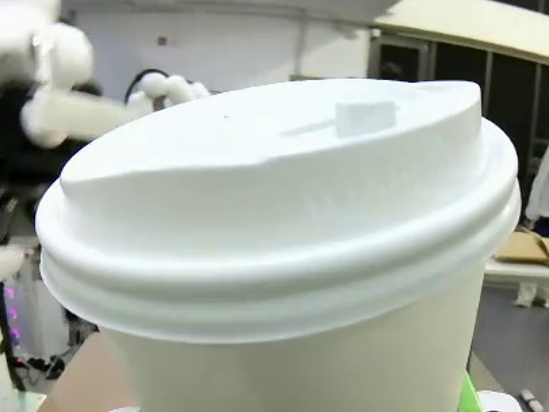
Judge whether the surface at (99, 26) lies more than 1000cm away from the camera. no
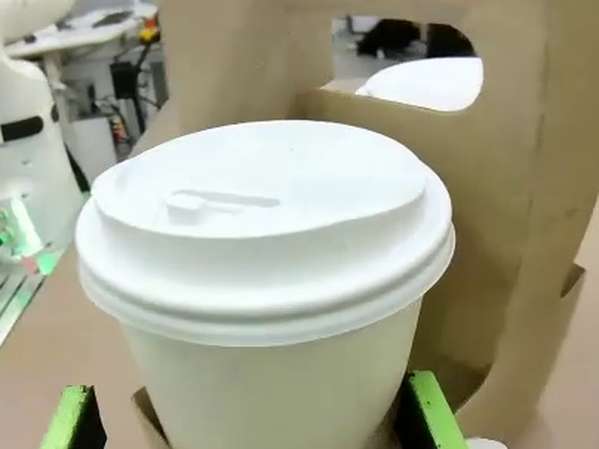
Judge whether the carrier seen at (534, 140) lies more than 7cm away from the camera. yes
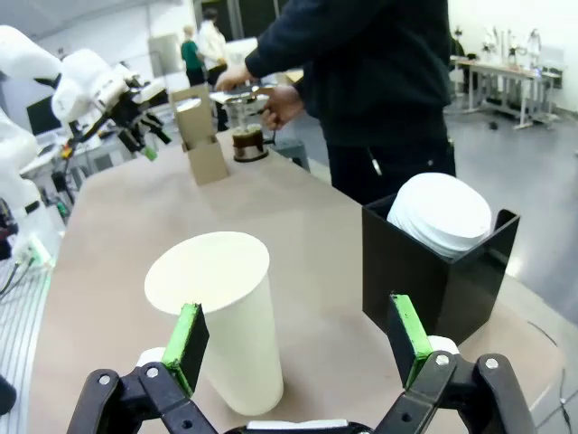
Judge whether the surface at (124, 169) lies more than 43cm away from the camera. yes
